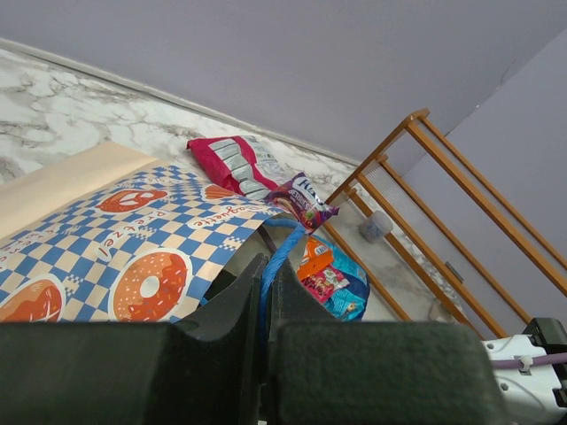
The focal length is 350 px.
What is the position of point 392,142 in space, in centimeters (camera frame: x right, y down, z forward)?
(19.1, -13.5, 62.5)

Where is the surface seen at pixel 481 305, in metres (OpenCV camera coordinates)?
(0.349, 0.159, 0.618)

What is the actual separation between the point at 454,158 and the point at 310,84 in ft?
1.239

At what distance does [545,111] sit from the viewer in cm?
84.7

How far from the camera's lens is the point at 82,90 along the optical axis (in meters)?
0.636

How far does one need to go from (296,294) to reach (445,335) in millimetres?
65

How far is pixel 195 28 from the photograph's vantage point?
0.672 metres

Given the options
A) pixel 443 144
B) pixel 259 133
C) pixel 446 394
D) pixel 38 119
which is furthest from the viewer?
pixel 259 133

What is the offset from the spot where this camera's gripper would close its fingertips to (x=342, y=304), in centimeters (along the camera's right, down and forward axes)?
(10.2, 12.9, 43.9)

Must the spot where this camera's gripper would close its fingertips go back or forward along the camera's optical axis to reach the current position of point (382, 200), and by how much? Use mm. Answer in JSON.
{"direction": "forward", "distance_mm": 508}

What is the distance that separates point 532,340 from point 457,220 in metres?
0.747

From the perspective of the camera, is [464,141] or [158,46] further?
[464,141]

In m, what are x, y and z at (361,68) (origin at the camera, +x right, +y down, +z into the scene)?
(0.177, -0.351, 0.816)

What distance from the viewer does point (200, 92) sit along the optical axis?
0.783 meters

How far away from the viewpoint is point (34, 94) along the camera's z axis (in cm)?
57.5

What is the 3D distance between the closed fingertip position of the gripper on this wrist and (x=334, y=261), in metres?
0.512

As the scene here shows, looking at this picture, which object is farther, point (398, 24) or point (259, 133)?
point (259, 133)

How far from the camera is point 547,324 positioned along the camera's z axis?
304mm

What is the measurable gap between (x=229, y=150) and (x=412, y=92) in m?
0.530

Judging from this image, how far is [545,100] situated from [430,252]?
56.3 centimetres

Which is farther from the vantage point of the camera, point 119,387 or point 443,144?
point 443,144

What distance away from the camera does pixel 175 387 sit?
3.4 centimetres

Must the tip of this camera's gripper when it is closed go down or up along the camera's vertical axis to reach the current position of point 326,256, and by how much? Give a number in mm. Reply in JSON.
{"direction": "down", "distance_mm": 53}

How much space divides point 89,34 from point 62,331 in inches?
30.93

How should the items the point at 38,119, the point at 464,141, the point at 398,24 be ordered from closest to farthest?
1. the point at 38,119
2. the point at 398,24
3. the point at 464,141

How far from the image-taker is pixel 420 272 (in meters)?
0.835

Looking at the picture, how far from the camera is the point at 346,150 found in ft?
3.376
